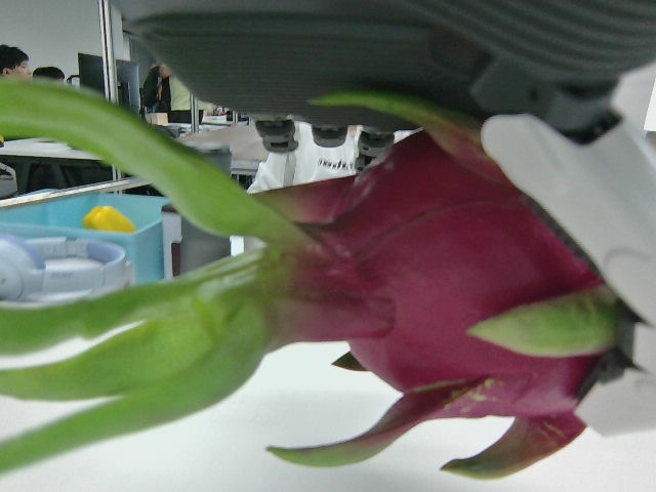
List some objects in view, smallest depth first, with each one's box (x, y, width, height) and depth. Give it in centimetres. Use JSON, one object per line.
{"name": "white headphones", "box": [0, 234, 130, 68], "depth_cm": 54.1}
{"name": "yellow object", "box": [83, 206, 53, 27], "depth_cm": 80.4}
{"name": "light blue plastic bin", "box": [0, 194, 169, 90], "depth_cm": 86.0}

